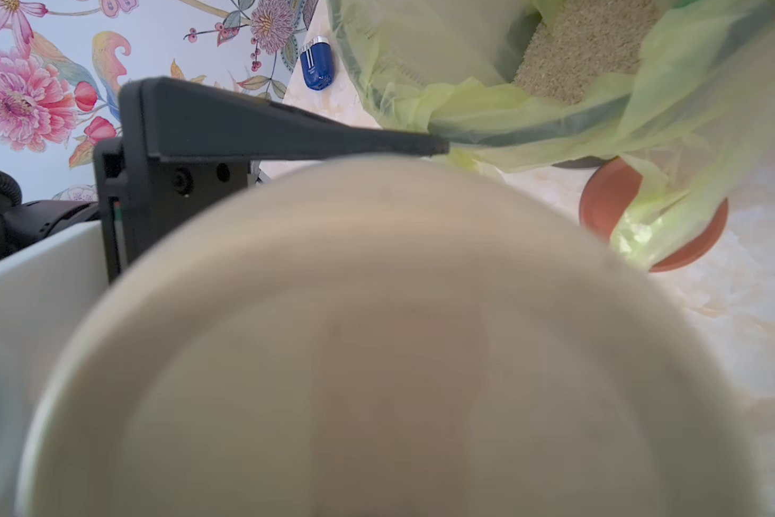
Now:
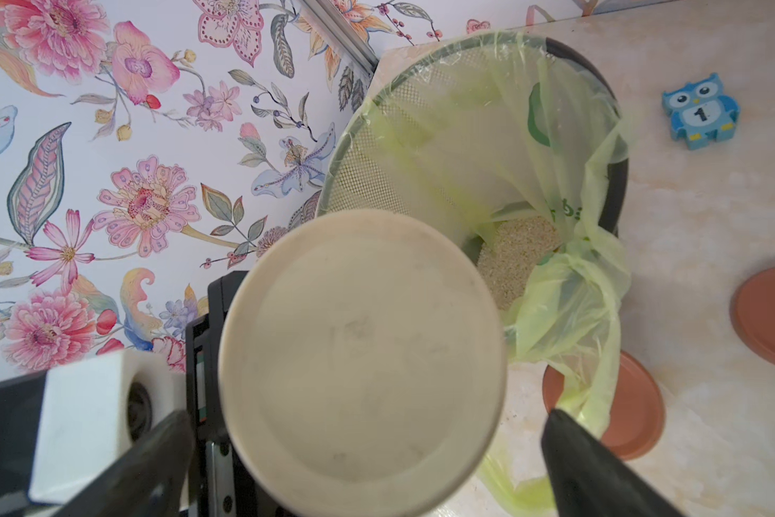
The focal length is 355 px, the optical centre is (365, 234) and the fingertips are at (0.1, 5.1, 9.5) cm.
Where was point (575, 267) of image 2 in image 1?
out of view
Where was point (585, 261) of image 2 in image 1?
out of view
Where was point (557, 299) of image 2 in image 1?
[715, 50]
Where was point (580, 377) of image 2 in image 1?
[670, 179]
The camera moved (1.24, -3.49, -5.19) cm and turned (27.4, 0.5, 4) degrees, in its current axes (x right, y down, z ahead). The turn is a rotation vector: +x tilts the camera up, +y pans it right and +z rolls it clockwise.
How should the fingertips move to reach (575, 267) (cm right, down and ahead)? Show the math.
Match in image 1: out of view, so can't triangulate
Estimated depth ≈ 18.0 cm
Right of the camera ≈ 10.6 cm
Down from the camera ≈ 1.5 cm
Offset = (right, down, depth) − fingertips = (10.6, 1.5, 18.0) − (0.1, 5.1, 9.5) = (10.5, -3.6, 8.5) cm
Between the fingers? no
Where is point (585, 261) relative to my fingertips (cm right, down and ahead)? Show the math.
Match in image 1: out of view, so can't triangulate
Estimated depth ≈ 17.7 cm
Right of the camera = (x − centre x) × depth ÷ focal length = (585 − 365) × 17.7 ÷ 355 = 11.0 cm
Down from the camera = (y − centre y) × depth ÷ focal length = (261 − 234) × 17.7 ÷ 355 = 1.3 cm
Offset = (right, down, depth) − fingertips = (11.0, 1.3, 17.7) − (0.1, 5.1, 9.5) = (10.9, -3.8, 8.2) cm
Between the fingers? no
